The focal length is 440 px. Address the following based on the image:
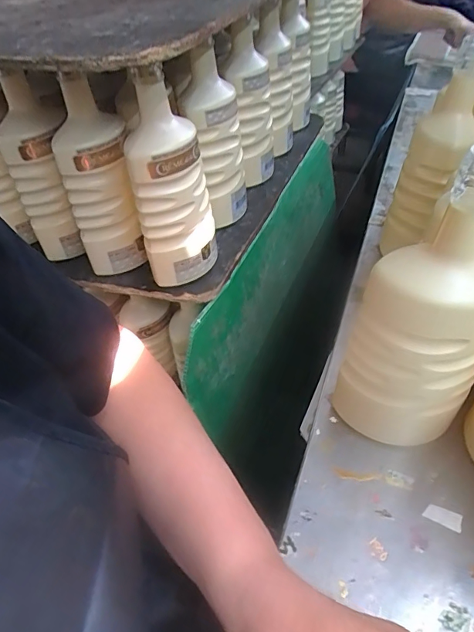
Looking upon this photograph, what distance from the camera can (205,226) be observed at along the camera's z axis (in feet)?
1.695

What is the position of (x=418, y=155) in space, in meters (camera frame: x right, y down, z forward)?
(0.191, -0.169, 0.460)

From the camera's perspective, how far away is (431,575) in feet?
1.053

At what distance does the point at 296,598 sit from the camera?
226 millimetres

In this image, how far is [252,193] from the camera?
2.194 ft

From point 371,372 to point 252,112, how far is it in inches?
16.60

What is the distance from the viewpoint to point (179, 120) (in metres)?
0.444

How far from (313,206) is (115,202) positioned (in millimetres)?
370

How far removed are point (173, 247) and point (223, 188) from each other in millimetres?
131

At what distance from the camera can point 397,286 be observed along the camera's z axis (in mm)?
300

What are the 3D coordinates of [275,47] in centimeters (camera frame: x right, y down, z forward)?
(5.3, -37.4, 60.6)

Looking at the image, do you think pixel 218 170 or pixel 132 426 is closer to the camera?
pixel 132 426

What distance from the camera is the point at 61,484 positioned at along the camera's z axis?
0.218 metres

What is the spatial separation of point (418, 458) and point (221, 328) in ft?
0.929

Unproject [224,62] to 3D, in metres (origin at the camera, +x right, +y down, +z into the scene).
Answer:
(-0.017, -0.339, 0.582)

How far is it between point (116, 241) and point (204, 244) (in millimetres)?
108

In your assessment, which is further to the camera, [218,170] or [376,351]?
[218,170]

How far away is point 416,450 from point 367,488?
0.063 metres

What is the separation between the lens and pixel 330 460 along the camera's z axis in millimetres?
387

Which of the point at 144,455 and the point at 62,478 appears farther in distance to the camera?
the point at 144,455

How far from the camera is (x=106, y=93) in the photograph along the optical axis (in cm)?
53.5

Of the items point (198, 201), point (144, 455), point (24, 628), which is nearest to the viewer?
point (24, 628)

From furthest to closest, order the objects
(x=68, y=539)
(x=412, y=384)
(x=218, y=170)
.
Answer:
(x=218, y=170) → (x=412, y=384) → (x=68, y=539)
